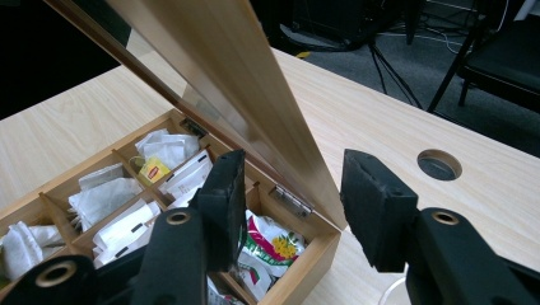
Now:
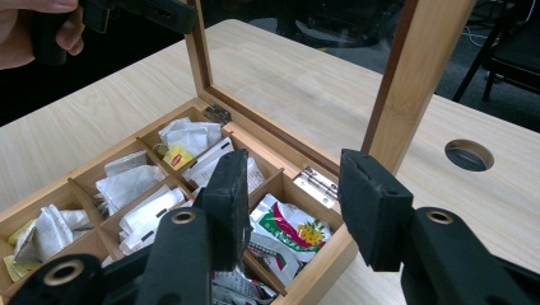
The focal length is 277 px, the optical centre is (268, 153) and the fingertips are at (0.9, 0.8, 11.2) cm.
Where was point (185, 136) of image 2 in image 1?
[162, 148]
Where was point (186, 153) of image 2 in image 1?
[163, 165]
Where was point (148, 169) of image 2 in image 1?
[124, 182]
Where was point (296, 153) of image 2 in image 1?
[271, 166]
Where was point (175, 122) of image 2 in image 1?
[152, 134]
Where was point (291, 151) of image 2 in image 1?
[266, 165]
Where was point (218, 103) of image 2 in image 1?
[196, 114]
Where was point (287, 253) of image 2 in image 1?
[260, 267]
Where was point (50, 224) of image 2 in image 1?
[19, 243]
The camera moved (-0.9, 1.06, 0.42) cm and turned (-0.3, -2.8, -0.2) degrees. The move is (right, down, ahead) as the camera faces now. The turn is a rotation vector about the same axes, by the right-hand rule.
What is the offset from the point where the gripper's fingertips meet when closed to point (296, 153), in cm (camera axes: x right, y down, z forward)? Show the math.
Same point in image 1: (271, 166)
Lens distortion: small
With the camera's turn undone = (271, 166) rotated by (0.3, 2.8, 0.2) degrees = (285, 165)
Disparity in y = 165 - 153 = 12 px
Pixels from centre = 165 - 153 = 12 px
Depth = (focal length * move down - pixels from centre * move ahead) / disparity = (277 * 1.06 - 12 * 0.42) / 12 = (293.62 - 5.04) / 12 = 288.58 / 12 = 24.0 cm
Right of the camera = (x - centre x) * depth / focal length = (296 - 268) * 24.0 / 277 = 2.4 cm
Down from the camera = (y - centre y) * depth / focal length = (153 - 153) * 24.0 / 277 = 0.0 cm
Offset = (right, down, depth) - fingertips = (2.4, 0.0, 24.0) - (0.9, 0.8, 11.2) = (1.5, -0.8, 12.8) cm
Would the fingertips close on that exact spot? no
